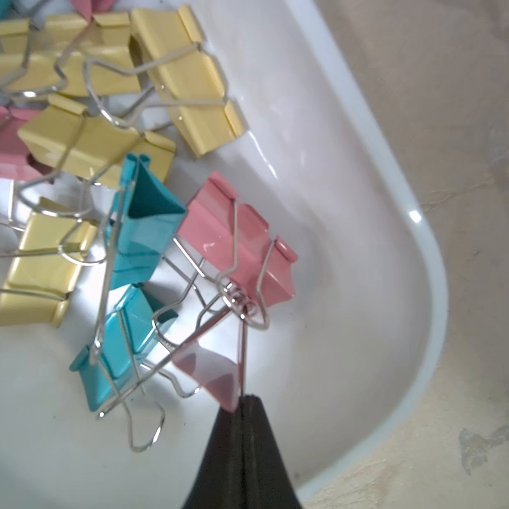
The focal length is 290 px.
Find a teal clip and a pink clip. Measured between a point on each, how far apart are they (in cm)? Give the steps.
Teal clip: at (137, 306), depth ≈ 13.5 cm
Pink clip: at (208, 227), depth ≈ 11.4 cm
Offset across the image ≈ 4.9 cm
Depth offset = 13.5 - 11.4 = 2.1 cm
Straight-line distance = √(offset across the image² + depth offset²) = √(4.9² + 2.1²) = 5.3 cm
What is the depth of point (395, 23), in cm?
13.2
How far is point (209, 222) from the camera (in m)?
0.11
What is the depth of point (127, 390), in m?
0.14
